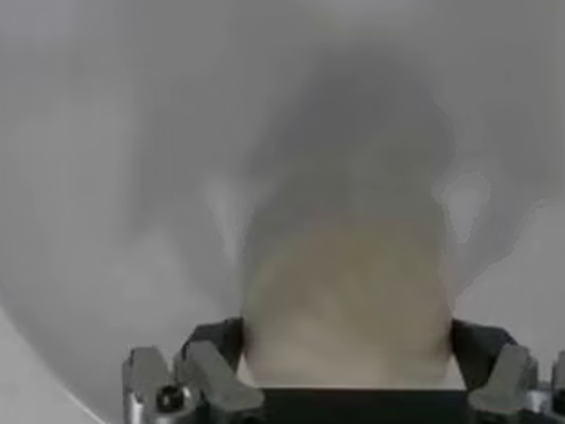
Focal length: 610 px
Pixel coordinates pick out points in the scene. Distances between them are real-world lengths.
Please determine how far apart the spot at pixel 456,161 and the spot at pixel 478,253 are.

38 millimeters

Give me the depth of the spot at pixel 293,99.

229 millimeters

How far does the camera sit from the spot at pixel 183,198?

230 millimeters

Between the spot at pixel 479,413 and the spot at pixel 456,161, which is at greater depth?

the spot at pixel 456,161

